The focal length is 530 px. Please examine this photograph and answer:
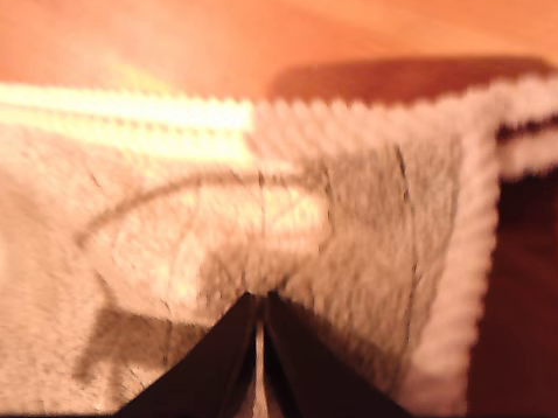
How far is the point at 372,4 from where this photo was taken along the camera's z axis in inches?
5.96

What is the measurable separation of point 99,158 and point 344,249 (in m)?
0.093

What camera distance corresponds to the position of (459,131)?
0.438ft

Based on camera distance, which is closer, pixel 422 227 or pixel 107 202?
pixel 422 227

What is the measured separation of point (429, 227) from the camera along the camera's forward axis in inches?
5.32

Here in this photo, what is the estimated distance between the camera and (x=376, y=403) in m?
0.083

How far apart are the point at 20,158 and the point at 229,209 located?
0.093 meters

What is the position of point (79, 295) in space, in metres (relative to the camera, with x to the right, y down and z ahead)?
(-0.070, 0.031, 0.185)

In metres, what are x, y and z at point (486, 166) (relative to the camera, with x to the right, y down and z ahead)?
(0.049, -0.010, 0.130)

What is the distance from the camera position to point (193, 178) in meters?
0.166

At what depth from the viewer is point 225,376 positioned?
0.296ft

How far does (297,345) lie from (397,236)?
5.0 cm

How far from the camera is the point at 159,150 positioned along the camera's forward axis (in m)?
0.173

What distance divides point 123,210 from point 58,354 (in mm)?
59

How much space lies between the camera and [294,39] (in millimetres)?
162

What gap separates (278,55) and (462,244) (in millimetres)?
79

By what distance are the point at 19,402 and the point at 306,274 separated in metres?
0.125

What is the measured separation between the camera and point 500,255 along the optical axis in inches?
5.46

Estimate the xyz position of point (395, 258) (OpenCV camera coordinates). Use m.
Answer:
(0.030, 0.013, 0.139)
